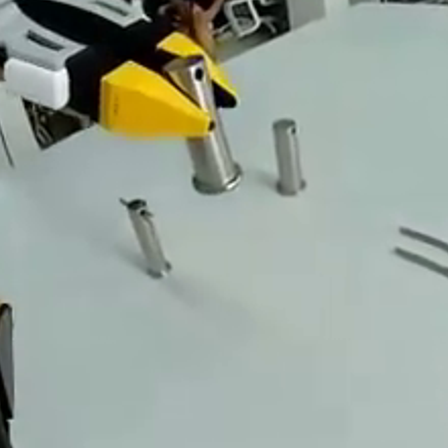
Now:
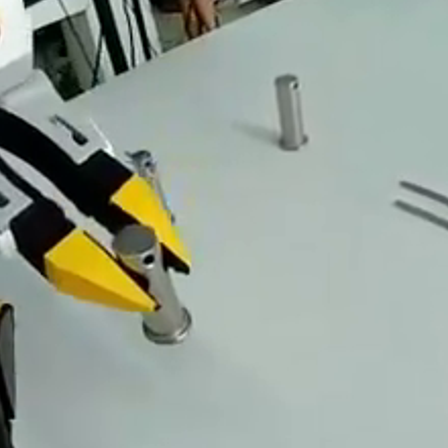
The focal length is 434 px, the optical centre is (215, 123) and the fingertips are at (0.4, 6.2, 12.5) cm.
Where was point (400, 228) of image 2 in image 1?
[399, 276]
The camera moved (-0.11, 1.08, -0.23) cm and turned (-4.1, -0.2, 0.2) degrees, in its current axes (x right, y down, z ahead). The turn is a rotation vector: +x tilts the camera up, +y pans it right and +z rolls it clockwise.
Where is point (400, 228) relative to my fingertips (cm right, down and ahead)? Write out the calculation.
Match in image 1: (399, 276)
Lens distortion: too large to triangulate
Estimated depth: about 26.8 cm
Right of the camera: about 12.5 cm
Down from the camera: about 7.1 cm
From the fingertips = (right, down, depth) - fingertips = (12.5, 7.1, 26.8) - (0.4, 6.2, 12.5) = (12.1, 0.9, 14.3) cm
Is that point where the fingertips would close? no
